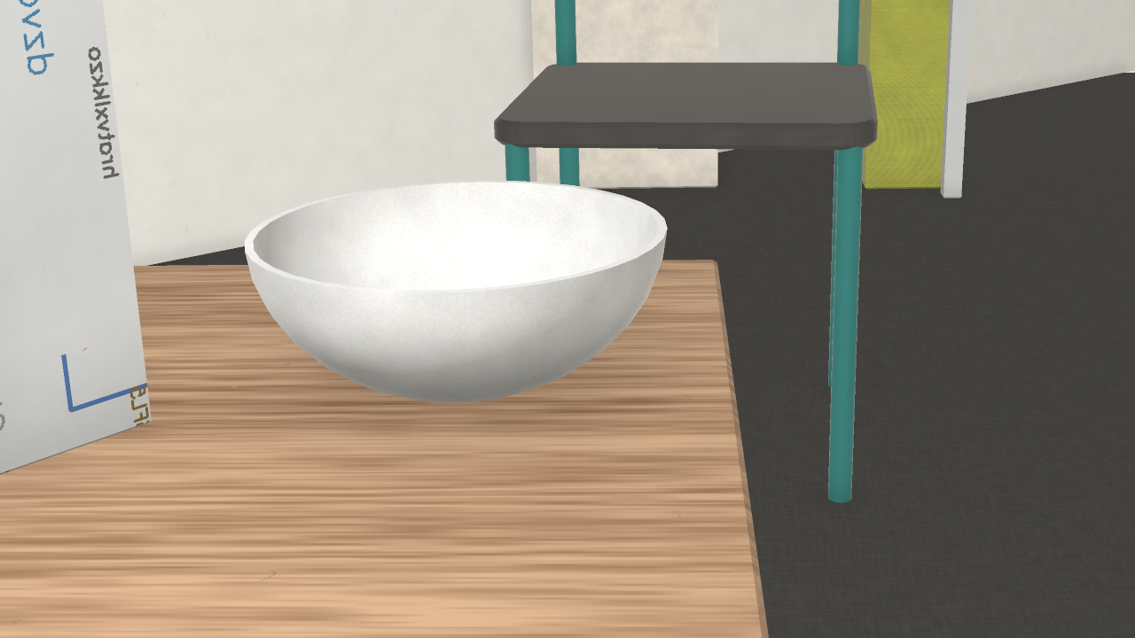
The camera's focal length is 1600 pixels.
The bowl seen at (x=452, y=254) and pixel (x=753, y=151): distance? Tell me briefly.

~10.4 feet

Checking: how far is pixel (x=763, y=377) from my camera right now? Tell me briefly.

7.6 feet or so.

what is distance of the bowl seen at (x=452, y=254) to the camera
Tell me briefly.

Close to 2.1 feet.

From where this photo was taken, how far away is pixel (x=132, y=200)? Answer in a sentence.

I'd estimate 9.6 feet.

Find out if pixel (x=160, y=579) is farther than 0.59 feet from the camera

Yes.

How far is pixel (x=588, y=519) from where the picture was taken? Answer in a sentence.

The depth is 1.5 feet.

